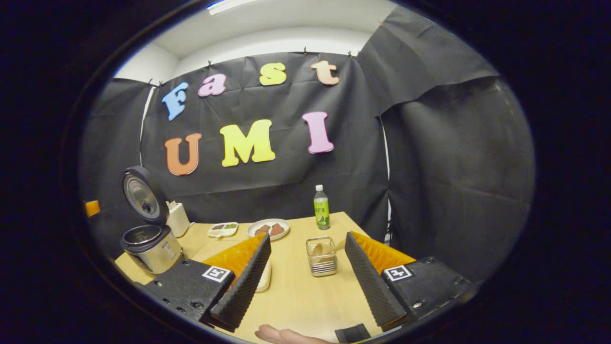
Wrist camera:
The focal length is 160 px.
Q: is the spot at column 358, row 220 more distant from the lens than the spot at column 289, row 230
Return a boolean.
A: True
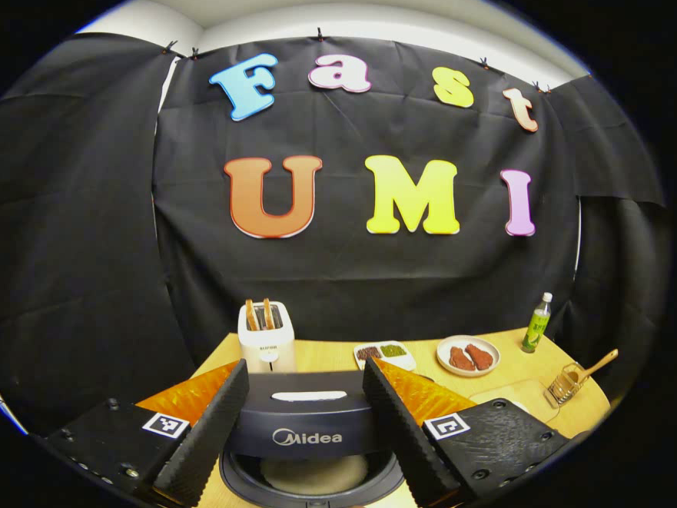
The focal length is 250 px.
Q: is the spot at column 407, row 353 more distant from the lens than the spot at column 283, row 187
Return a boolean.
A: False
